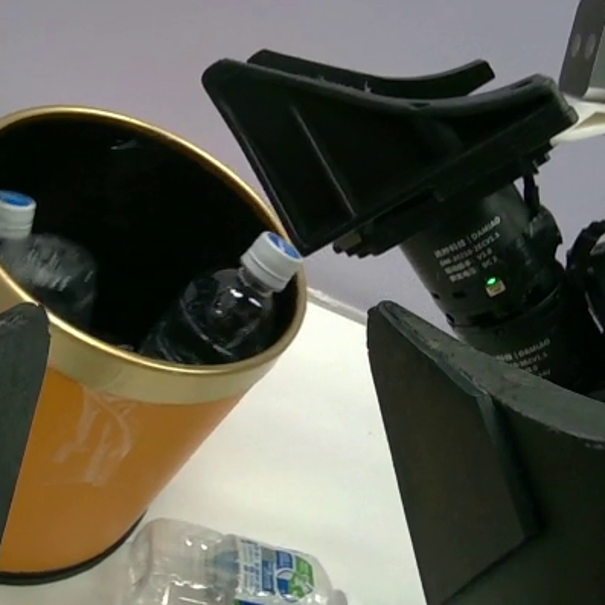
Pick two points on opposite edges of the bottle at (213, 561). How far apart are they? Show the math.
Actual size: about 15.1 cm
Edge pixels: (128, 561), (317, 561)
Apparent size = 317 - 128 = 189 px
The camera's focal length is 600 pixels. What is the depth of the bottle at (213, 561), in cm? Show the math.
Distance from the camera = focal length * actual size / apparent size = 600 * 15.1 / 189 = 47.9 cm
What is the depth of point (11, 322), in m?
0.128
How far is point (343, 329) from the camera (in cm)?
83.6
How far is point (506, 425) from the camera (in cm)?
7.9
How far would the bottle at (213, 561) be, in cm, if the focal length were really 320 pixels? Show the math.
Distance from the camera = focal length * actual size / apparent size = 320 * 15.1 / 189 = 25.6 cm
